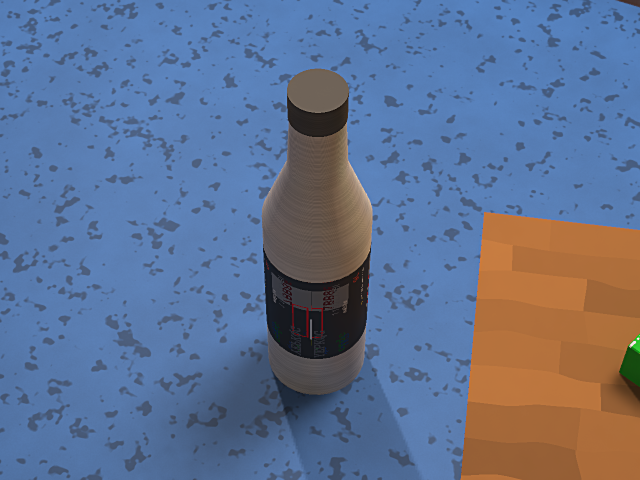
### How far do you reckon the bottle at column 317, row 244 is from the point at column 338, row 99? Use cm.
8.9 cm

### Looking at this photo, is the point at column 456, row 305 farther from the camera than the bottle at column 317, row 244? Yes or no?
yes

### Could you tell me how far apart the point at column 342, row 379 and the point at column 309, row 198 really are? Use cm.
16.2 cm

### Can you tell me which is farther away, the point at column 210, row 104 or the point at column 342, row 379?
the point at column 210, row 104

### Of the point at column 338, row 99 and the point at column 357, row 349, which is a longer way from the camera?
the point at column 357, row 349

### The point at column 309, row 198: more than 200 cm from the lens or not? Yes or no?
no

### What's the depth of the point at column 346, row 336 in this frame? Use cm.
73.9 cm

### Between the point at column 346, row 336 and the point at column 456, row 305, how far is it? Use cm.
11.1 cm

